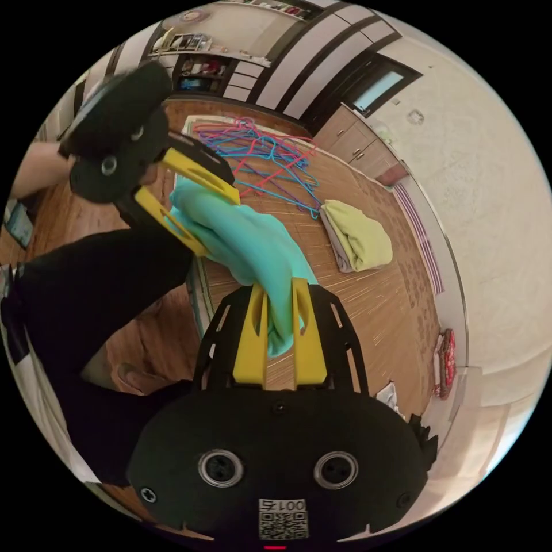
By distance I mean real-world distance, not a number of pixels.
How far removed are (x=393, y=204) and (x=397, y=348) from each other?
136.3 cm

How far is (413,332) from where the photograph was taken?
0.73 metres

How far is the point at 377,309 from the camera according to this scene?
0.56 metres

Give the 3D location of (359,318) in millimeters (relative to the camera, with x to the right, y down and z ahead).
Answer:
(271, 123, 482)

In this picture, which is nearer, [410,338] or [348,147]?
[410,338]

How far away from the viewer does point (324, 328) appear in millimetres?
79

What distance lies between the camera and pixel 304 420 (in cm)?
4.0

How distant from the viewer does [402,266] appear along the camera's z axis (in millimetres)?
846

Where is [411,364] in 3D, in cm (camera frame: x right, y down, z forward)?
(77.9, 48.3, 66.0)

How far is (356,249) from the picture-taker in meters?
0.43

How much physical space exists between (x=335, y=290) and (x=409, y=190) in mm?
1776

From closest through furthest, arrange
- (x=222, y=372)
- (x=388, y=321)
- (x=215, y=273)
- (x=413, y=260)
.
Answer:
(x=222, y=372)
(x=215, y=273)
(x=388, y=321)
(x=413, y=260)

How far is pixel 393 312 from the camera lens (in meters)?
0.63

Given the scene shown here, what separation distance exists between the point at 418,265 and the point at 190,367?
181.9cm

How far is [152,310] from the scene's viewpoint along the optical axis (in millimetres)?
596

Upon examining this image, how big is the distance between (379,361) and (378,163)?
5.595ft

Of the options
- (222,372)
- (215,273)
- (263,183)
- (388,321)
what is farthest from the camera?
(388,321)

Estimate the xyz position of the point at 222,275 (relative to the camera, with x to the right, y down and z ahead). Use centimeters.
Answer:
(-10.3, -1.0, 29.2)

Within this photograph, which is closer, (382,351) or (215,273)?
(215,273)

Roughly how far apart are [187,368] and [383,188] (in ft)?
6.83

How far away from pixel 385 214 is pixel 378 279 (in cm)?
69.9

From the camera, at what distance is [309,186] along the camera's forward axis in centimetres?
53.1

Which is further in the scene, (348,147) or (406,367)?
(348,147)
